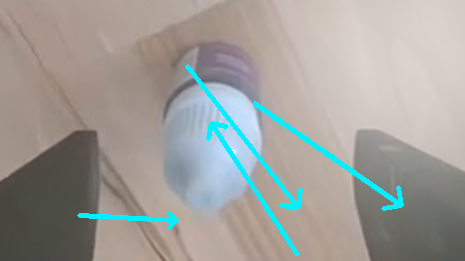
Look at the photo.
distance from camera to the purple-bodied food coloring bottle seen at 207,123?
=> Looks like 4.2 inches.
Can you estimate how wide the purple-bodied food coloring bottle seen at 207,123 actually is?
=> About 0.7 inches across.
